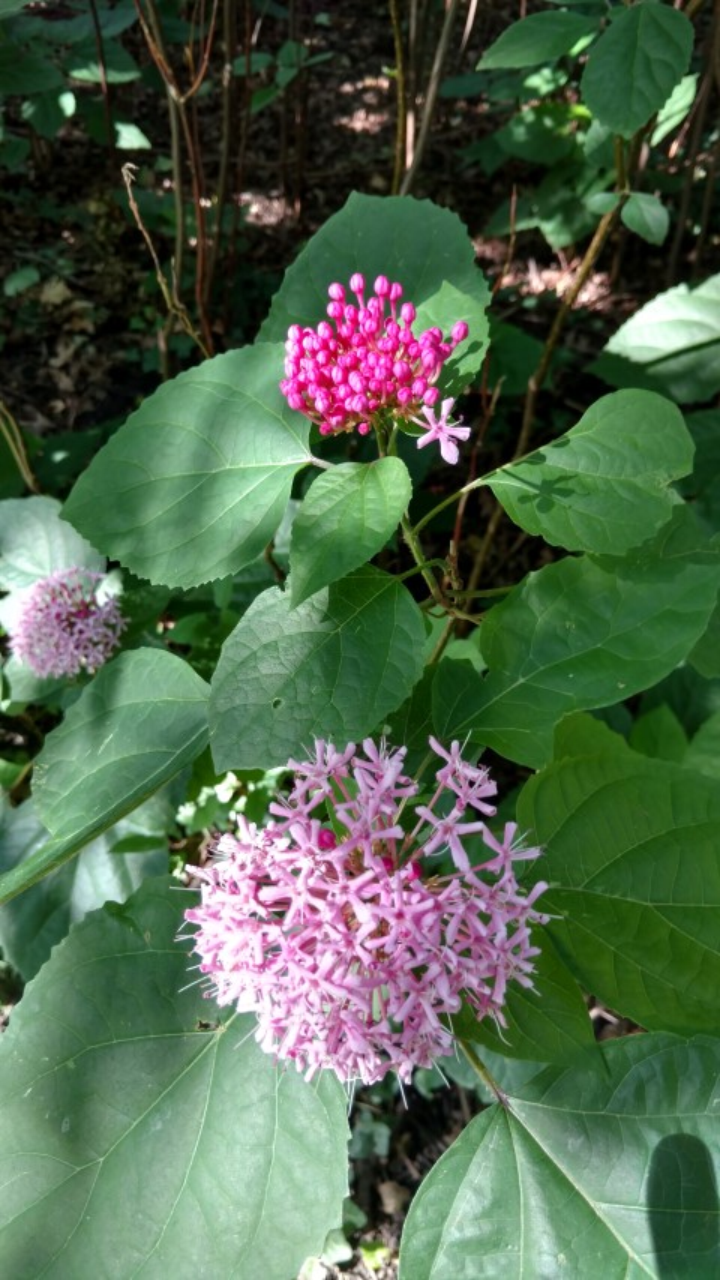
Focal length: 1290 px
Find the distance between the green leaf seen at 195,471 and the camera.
46.5 centimetres
